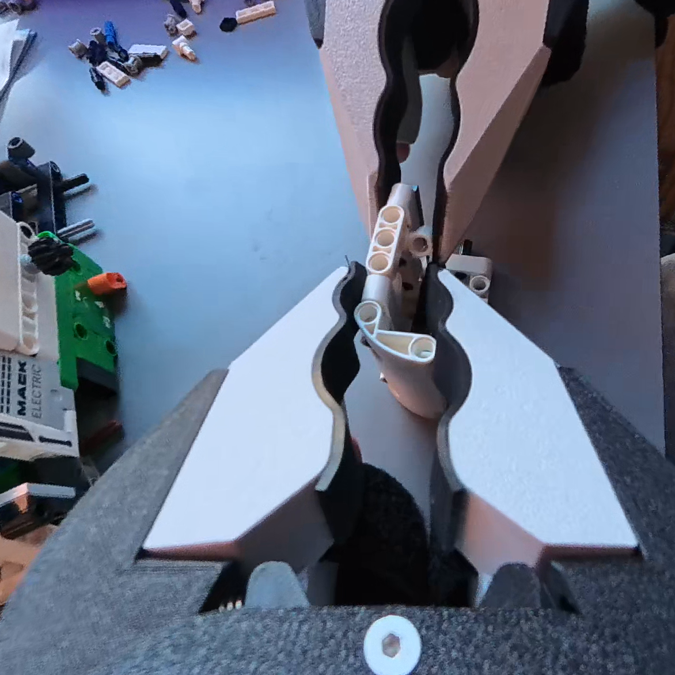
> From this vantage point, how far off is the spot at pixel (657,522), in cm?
Its depth is about 6.2 centimetres.
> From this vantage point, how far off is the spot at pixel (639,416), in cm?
Its depth is about 14.2 centimetres.
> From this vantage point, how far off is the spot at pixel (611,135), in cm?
Its depth is about 18.8 centimetres.
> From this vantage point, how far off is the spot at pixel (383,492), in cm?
Its depth is about 15.5 centimetres.
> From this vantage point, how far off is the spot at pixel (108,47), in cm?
Its depth is about 30.4 centimetres.
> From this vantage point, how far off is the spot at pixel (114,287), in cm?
Its depth is about 21.4 centimetres.
